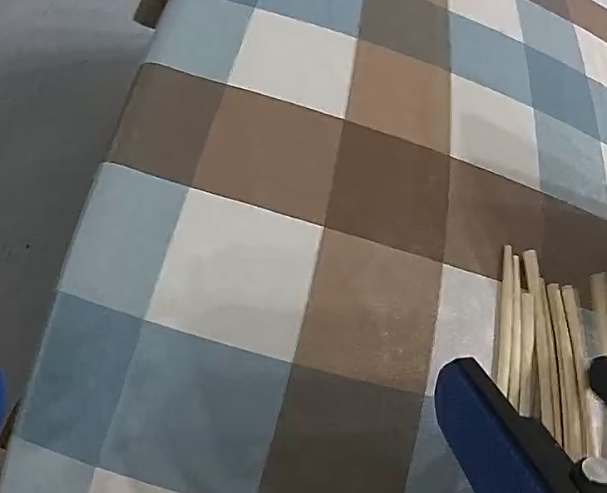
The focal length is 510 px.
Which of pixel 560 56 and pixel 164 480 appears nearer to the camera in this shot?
pixel 164 480

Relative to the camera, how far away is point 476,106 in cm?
29.2

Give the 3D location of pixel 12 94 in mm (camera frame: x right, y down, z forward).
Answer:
(-390, -208, 595)

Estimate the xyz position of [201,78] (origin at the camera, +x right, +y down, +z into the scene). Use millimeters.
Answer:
(-51, -86, 250)

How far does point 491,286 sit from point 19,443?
22.7 cm

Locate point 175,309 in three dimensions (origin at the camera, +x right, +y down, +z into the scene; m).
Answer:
(-0.052, 0.026, 0.206)

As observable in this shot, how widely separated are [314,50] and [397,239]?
117 mm

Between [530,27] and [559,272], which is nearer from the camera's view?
[559,272]

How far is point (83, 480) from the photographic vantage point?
0.562 ft

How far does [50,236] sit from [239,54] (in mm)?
398

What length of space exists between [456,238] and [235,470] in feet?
0.50

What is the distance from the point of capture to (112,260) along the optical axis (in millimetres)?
206

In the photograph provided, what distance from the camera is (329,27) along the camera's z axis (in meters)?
0.29

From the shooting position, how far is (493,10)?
33.8 centimetres

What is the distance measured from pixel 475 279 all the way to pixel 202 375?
13.9cm

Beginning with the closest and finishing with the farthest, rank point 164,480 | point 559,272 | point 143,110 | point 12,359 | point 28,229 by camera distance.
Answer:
point 164,480 < point 143,110 < point 559,272 < point 12,359 < point 28,229

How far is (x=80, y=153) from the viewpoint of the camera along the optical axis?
592mm

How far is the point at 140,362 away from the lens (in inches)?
7.66

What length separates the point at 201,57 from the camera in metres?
0.26

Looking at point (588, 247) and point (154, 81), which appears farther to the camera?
point (588, 247)

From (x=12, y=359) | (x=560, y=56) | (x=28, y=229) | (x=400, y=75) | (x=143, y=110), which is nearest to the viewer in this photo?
(x=143, y=110)

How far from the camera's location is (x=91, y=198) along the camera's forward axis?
0.701 feet

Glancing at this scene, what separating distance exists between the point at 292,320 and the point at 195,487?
80 mm
